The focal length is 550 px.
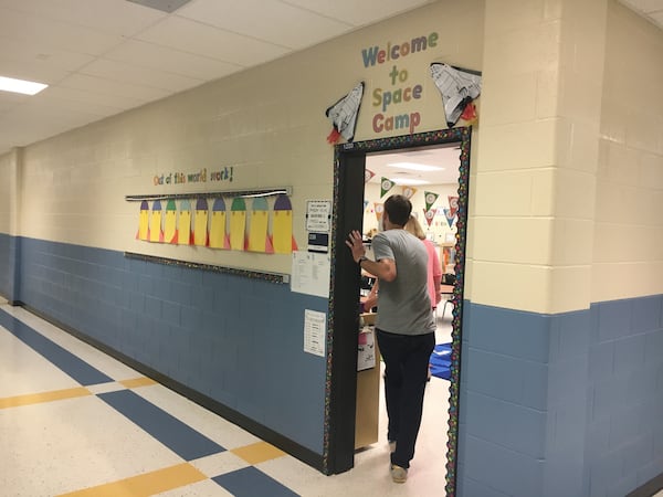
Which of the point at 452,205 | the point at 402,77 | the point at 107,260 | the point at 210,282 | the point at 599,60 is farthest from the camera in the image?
the point at 452,205

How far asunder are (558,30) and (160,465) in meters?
3.07

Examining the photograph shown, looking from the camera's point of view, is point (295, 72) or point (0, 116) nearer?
point (295, 72)

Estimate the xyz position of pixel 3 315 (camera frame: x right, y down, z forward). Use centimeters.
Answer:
(-466, 95, 777)

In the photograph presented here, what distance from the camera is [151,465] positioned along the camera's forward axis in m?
3.25

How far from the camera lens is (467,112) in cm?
242

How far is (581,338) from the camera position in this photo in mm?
2318

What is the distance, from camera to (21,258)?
866 cm

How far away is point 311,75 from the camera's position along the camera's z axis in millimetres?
3355

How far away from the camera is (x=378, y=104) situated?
9.52 ft

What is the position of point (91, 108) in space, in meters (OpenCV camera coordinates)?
(-2.41, -1.40, 5.48)

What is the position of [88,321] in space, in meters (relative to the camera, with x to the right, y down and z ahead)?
(-2.79, 0.84, 6.27)

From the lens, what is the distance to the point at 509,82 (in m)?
2.21

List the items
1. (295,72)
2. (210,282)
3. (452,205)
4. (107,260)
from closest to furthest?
1. (295,72)
2. (210,282)
3. (107,260)
4. (452,205)

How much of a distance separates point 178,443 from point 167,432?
0.22 metres

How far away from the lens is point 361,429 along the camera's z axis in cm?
355

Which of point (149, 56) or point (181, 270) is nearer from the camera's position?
point (149, 56)

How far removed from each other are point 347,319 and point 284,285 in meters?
0.54

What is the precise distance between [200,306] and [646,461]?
3.15 meters

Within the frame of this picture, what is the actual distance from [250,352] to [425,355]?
51.4 inches

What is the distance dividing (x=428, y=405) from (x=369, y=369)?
1.18 m

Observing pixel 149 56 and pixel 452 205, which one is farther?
pixel 452 205

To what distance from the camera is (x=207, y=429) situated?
384 cm
